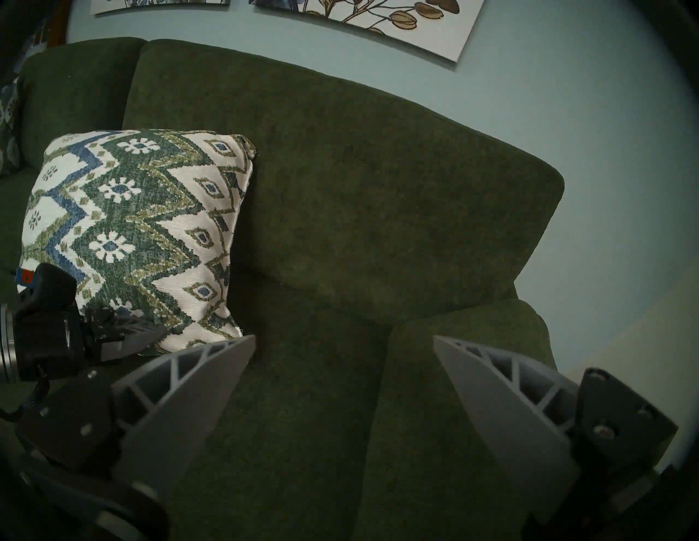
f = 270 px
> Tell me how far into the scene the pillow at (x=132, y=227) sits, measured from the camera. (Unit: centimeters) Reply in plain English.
The camera is 30.9 cm from the pillow at (x=132, y=227).
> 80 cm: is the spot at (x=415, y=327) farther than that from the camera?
no
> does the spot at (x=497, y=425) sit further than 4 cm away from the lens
yes
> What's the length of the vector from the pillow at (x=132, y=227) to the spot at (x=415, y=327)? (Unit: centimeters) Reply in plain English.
The distance is about 48.8 cm.
